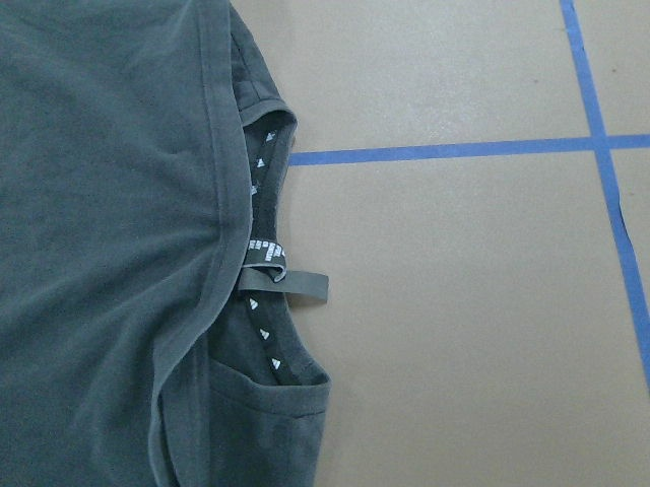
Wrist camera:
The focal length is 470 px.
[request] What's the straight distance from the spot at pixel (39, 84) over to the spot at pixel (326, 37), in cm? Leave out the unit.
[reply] 21.2
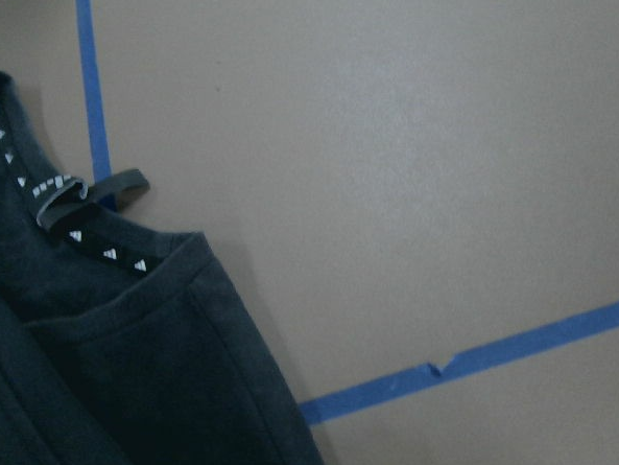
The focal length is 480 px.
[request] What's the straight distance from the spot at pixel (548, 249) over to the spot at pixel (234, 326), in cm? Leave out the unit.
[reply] 14.6
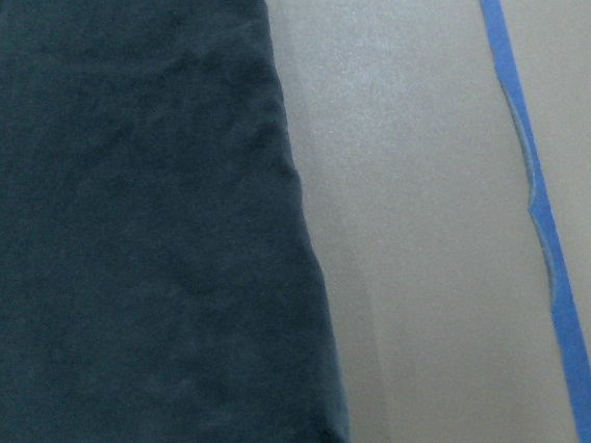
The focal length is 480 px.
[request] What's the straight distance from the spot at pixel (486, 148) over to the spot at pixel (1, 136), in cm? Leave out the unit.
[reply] 21.1
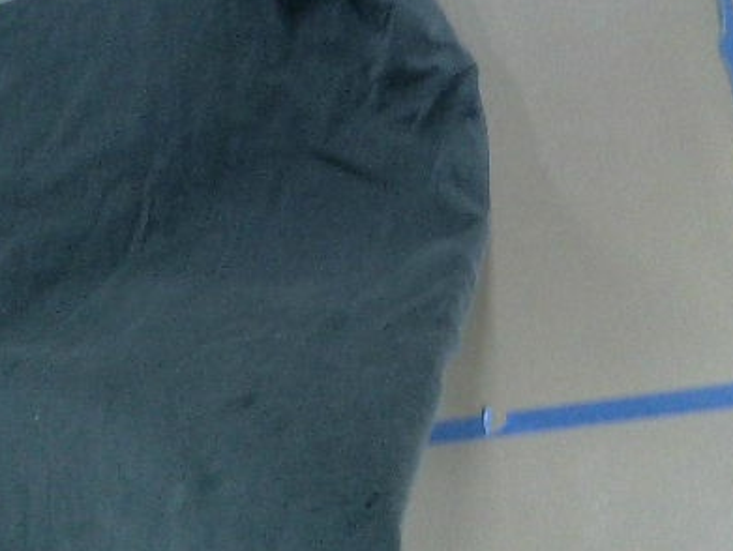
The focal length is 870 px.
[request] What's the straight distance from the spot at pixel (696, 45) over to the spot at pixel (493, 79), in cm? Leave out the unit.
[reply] 8.5
